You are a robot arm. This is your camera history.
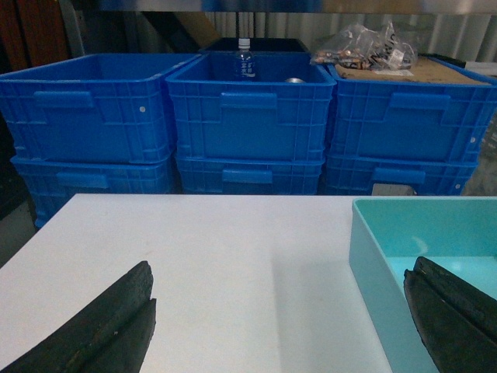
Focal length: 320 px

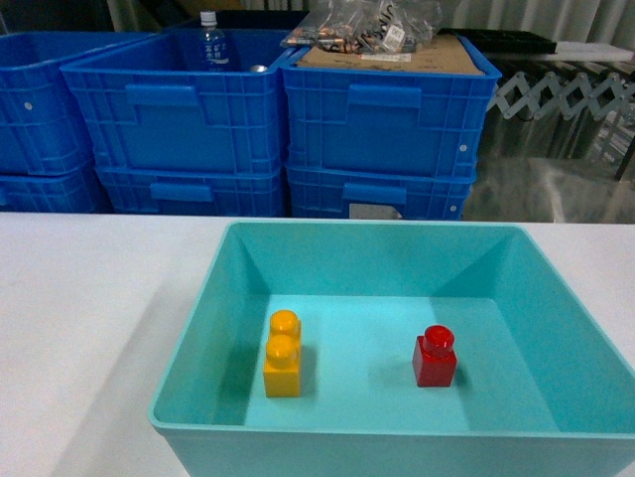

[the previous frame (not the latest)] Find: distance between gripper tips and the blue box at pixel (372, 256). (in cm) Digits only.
28.6
